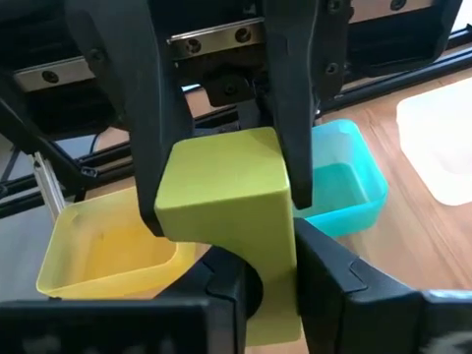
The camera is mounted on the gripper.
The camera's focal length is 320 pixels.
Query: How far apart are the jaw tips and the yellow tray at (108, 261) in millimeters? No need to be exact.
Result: Close to 408 mm.
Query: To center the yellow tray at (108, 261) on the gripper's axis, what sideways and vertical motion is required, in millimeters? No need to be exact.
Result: It's 197 mm left and 215 mm down.
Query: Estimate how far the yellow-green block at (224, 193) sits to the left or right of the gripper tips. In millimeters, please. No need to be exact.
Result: I'd say 14 mm left.
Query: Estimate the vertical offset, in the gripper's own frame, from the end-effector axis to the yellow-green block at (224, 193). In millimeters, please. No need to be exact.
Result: You need 27 mm up.
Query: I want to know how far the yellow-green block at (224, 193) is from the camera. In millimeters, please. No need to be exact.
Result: 73 mm or so.
